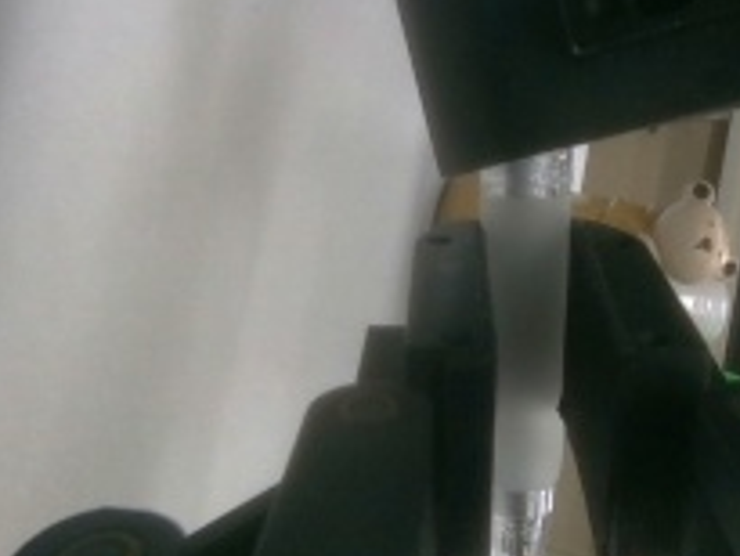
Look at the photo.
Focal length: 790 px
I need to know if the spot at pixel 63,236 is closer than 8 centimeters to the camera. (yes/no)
no
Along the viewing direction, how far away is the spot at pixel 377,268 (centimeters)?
25.5 centimeters
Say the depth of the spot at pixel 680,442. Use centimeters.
6.8 centimeters
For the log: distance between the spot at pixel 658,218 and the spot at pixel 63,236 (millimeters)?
186 millimeters
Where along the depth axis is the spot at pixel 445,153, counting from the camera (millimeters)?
73 millimeters
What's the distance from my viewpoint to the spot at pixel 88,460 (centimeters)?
15.8 centimeters
